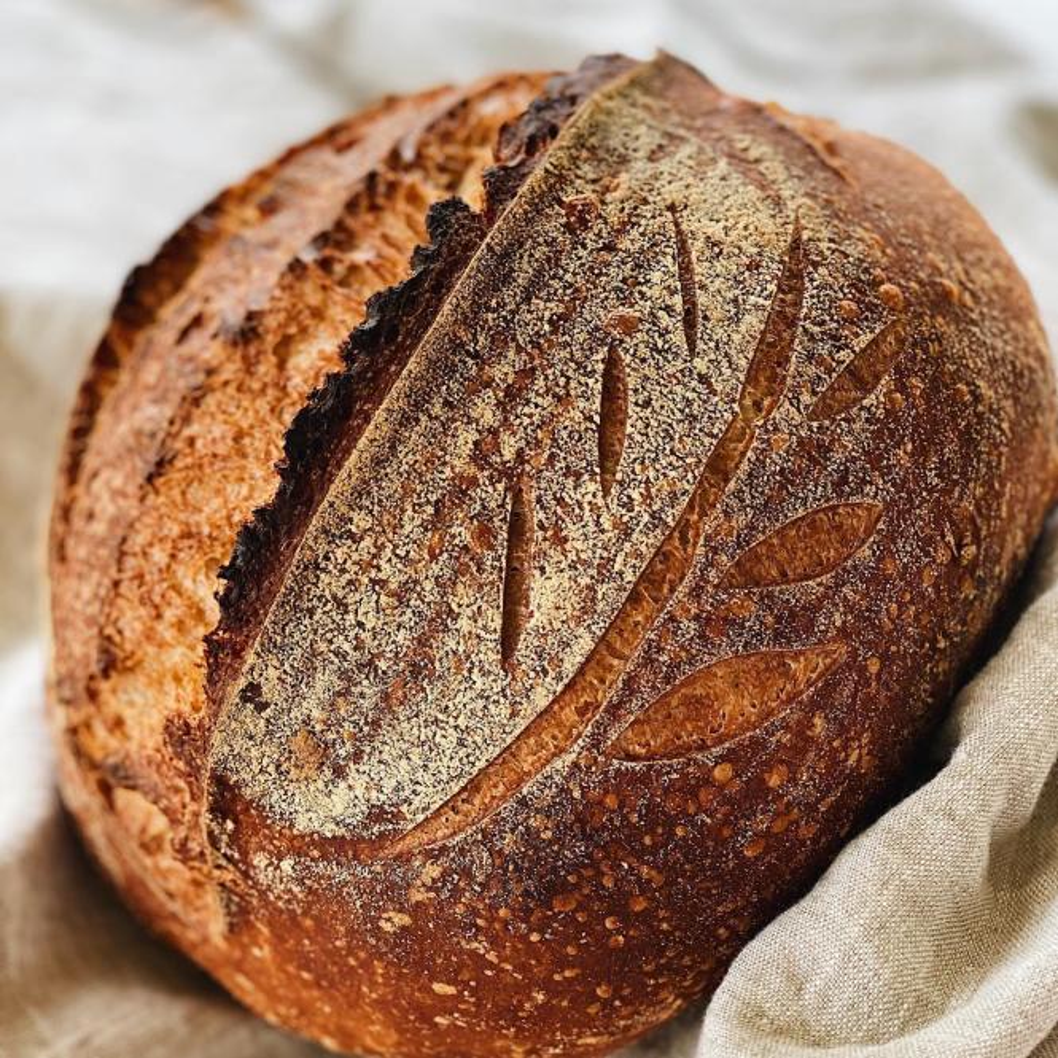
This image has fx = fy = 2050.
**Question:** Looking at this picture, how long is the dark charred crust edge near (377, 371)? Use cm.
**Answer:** 16.4 cm

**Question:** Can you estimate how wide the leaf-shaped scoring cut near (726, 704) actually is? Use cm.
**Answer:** 1.6 cm

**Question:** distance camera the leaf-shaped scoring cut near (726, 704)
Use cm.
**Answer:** 43.5 cm

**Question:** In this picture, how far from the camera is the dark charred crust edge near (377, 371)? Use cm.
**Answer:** 44.5 cm

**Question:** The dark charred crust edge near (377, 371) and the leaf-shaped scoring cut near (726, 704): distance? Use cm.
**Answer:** 10.4 cm

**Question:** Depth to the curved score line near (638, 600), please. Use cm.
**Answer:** 43.1 cm

